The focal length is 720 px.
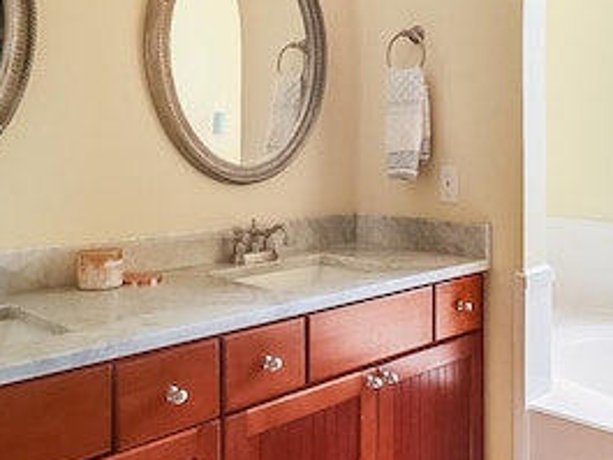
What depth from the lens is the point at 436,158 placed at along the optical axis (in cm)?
229

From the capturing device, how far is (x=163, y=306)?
1664mm

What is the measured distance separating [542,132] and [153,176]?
1.15 meters

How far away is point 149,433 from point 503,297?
1134 millimetres

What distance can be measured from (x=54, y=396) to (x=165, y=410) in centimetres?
23

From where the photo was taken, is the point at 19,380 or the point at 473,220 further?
the point at 473,220

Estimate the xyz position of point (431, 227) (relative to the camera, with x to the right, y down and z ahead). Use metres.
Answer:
(0.41, -0.01, 2.31)

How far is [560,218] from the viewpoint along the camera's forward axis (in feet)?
11.0

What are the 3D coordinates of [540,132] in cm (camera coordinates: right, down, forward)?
(71, -29, 210)

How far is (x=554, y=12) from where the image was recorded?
329 centimetres

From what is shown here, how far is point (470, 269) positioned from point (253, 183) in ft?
2.38

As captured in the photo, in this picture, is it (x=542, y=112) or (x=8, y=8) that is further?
(x=542, y=112)

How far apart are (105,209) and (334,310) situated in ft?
2.22

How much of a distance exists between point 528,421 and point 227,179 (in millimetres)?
1144

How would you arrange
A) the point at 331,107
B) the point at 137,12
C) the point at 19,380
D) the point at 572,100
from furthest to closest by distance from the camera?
the point at 572,100
the point at 331,107
the point at 137,12
the point at 19,380

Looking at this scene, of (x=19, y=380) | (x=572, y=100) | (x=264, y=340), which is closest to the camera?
(x=19, y=380)

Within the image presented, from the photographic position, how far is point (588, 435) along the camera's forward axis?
1965 mm

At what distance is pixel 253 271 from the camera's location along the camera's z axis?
215 cm

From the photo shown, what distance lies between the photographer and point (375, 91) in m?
2.45

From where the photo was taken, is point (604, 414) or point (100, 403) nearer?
point (100, 403)

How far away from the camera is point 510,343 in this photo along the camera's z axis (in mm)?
2139

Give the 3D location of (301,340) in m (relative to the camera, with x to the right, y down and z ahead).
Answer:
(0.00, 0.25, 1.73)

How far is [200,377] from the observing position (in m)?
1.55
